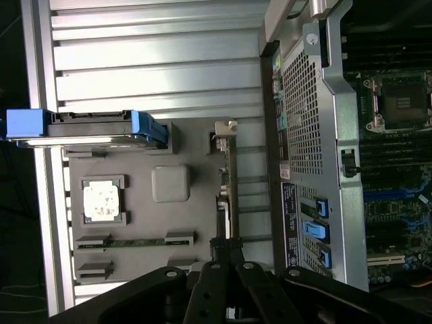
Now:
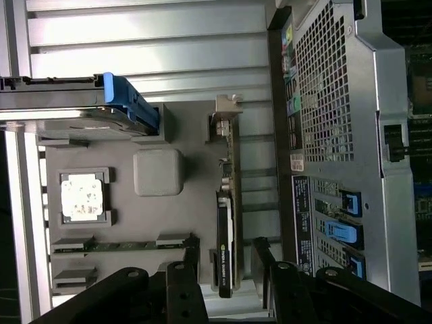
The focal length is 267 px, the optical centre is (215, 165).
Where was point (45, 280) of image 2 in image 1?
[68, 272]
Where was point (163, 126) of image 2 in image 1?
[171, 141]
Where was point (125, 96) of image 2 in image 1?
[146, 126]
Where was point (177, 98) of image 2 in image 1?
[183, 114]
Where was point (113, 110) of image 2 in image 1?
[136, 136]
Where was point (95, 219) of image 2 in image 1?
[112, 219]
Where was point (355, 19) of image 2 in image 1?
[322, 66]
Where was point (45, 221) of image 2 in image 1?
[68, 221]
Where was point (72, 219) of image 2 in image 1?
[92, 220]
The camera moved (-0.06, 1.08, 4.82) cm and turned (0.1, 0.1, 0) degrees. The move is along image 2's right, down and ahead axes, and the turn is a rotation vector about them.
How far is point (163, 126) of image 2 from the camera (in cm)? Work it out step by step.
In image 1: (171, 141)
Lens distortion: small
With the camera's turn undone = (171, 141) rotated by (-0.1, -0.1, 0) degrees = (171, 141)
Parallax in y = 141 - 126 = 15 px
Pixels from centre = 141 - 165 = -24 px
Depth = (focal length × move down - pixels from centre × move ahead) / parallax = (267 × 1.08 - (-24) × 4.82) / 15 = (288.36 - (-115.68)) / 15 = 404.04 / 15 = 26.9 cm
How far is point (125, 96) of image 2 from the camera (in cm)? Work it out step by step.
In image 1: (146, 126)
Lens distortion: small
With the camera's turn undone = (146, 126) rotated by (-0.1, -0.1, 0) degrees = (146, 126)
Parallax in y = 126 - 96 = 30 px
Pixels from centre = 126 - 165 = -39 px
Depth = (focal length × move down - pixels from centre × move ahead) / parallax = (267 × 1.08 - (-39) × 4.82) / 30 = (288.36 - (-187.98)) / 30 = 476.34 / 30 = 15.9 cm
